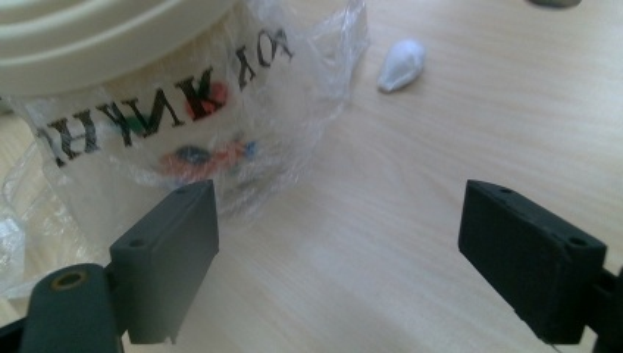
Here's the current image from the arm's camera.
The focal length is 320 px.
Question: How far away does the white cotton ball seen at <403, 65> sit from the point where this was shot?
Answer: 0.252 meters

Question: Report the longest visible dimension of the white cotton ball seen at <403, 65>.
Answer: 0.044 meters

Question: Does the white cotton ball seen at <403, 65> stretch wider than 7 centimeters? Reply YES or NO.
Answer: NO

